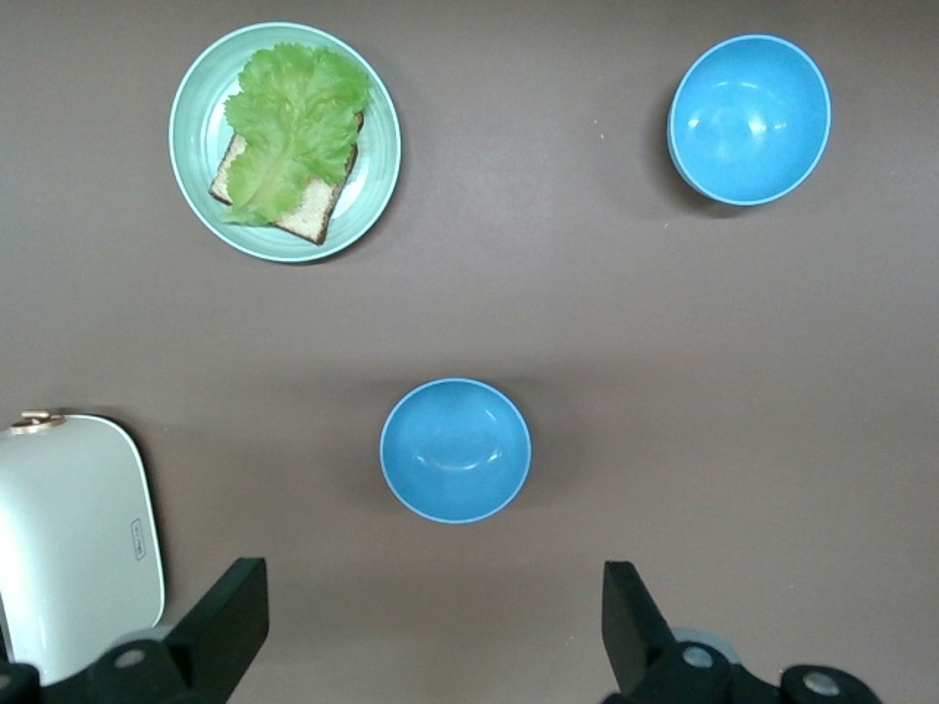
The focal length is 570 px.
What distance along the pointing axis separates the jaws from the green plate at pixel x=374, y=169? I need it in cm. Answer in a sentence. The remaining forward travel before the fingers are even with the green plate at pixel x=374, y=169 is 36.4 centimetres.
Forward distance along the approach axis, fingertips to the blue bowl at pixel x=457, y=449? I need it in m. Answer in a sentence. Measured along the approach axis, the fingertips are short of the blue bowl at pixel x=457, y=449 by 0.382 metres.
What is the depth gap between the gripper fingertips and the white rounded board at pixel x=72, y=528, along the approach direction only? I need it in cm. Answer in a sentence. The forward offset of the white rounded board at pixel x=72, y=528 from the gripper's fingertips along the tool axis is 27.3 centimetres.
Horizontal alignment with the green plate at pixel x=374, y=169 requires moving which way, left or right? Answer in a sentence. The lateral correction needed for the green plate at pixel x=374, y=169 is to the left.
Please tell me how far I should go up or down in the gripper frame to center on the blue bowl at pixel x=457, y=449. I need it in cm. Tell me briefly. Go 6.0 centimetres down.
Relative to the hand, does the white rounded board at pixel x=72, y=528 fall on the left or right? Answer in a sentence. To bring the tool in line with the white rounded board at pixel x=72, y=528, nudge it left.
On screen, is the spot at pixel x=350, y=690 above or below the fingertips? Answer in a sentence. In the picture, the spot at pixel x=350, y=690 is below the fingertips.
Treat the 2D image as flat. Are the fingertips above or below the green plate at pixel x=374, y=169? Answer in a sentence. The fingertips appear below the green plate at pixel x=374, y=169 in the 2D image.
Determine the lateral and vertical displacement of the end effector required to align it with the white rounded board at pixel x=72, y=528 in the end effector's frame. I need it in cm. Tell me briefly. Move 30.7 centimetres to the left and 9.7 centimetres down.
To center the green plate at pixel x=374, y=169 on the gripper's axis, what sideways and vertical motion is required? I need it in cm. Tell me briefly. It's 7.9 centimetres to the left and 20.1 centimetres up.
